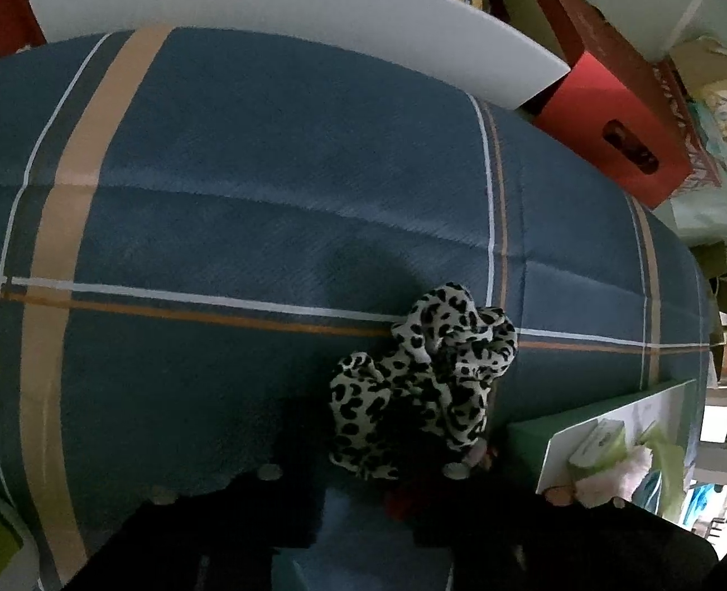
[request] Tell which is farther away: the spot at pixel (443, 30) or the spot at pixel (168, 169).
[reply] the spot at pixel (443, 30)
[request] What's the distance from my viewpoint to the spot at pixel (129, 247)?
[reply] 106mm
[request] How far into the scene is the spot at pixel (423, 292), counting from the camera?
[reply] 145mm
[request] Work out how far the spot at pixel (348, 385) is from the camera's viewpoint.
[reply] 101mm
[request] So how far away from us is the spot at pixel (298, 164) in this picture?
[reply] 134mm
